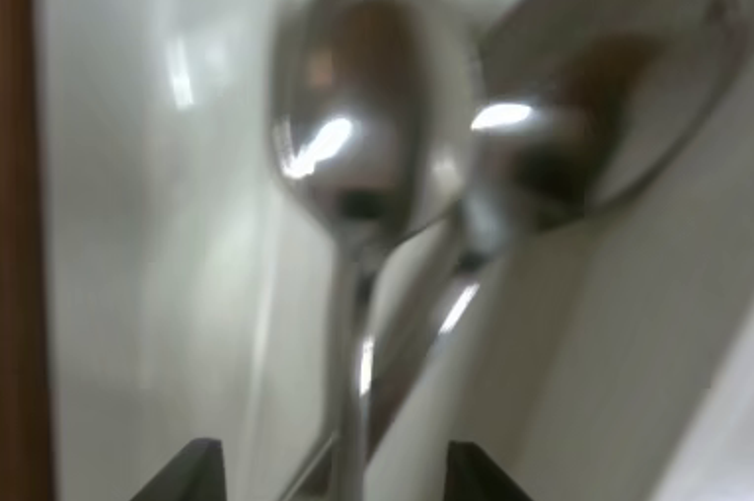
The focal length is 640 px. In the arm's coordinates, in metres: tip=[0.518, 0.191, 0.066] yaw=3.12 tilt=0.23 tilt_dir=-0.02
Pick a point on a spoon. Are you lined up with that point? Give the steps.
Spoon: at (368, 137)
Where the gripper would land: (389, 275)
Gap right in the picture ≈ -0.003 m
Gap up in the picture ≈ 0.039 m
Picture right, in the arm's axes = (cos(yaw), sin(yaw)) = (cos(3.12), sin(3.12)) = (-1.000, 0.022)
Picture up, in the arm's axes = (-sin(yaw), cos(yaw)) = (-0.022, -1.000)
Move = gap right × picture right + gap up × picture up = -0.003 × (-1.000, 0.022) + 0.039 × (-0.022, -1.000) = (0.002, -0.039) m
New position = tip + move = (0.518, 0.191) + (0.002, -0.039) = (0.520, 0.152) m
Distance to move = √(0.002² + (-0.039)²) = 0.039 m
Lined up (within 0.02 m)? 0.039 ≥ 0.02, so no
